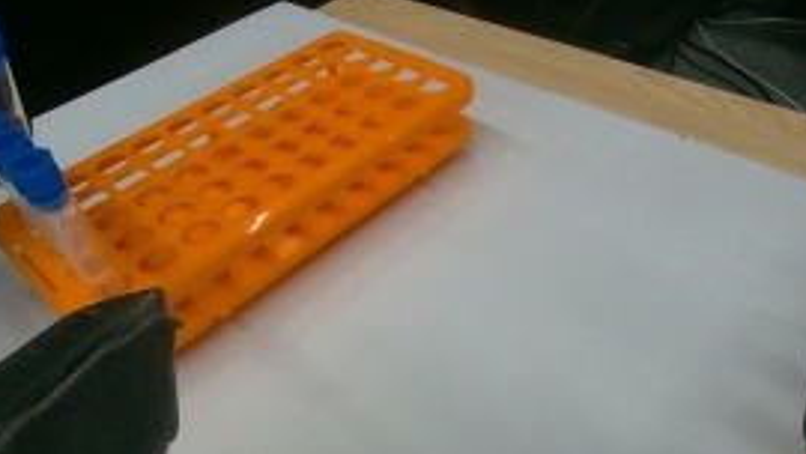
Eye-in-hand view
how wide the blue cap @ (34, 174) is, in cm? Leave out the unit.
1.6

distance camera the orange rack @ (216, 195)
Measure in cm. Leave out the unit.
32.6

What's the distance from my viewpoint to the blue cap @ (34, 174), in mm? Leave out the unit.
222

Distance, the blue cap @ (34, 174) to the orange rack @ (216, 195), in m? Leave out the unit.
0.109

